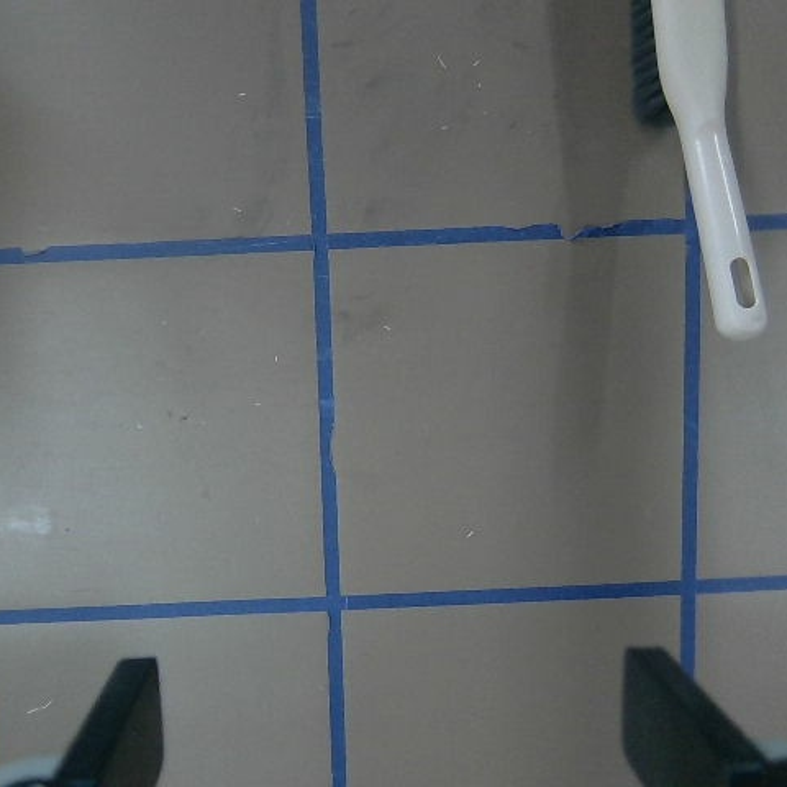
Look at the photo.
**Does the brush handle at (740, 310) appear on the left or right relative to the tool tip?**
Right.

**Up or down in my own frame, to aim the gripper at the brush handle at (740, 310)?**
Up.

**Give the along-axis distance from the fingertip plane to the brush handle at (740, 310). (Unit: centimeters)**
About 24.9 cm.

